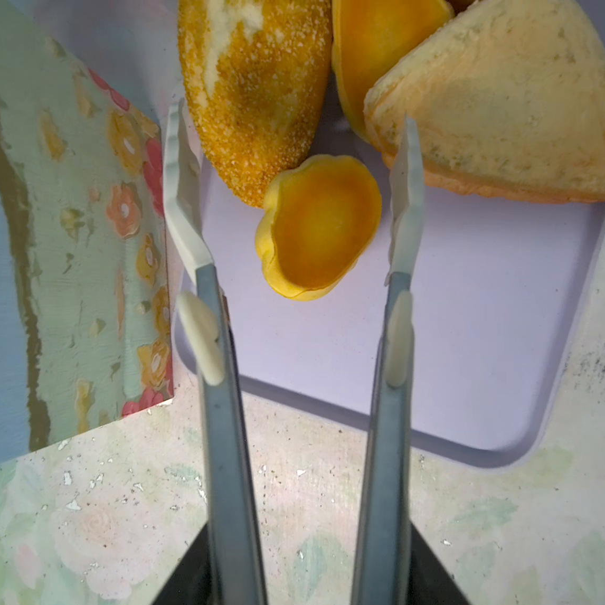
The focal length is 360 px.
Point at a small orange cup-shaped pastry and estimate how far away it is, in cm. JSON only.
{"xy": [319, 230], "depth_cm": 21.2}
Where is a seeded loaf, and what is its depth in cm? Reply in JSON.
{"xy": [253, 82], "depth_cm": 20.3}
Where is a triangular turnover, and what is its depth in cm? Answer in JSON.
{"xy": [511, 109], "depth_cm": 18.5}
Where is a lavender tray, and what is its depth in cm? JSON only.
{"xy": [463, 354], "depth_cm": 24.3}
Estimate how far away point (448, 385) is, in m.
0.247
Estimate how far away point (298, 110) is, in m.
0.211
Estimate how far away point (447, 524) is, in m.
0.255
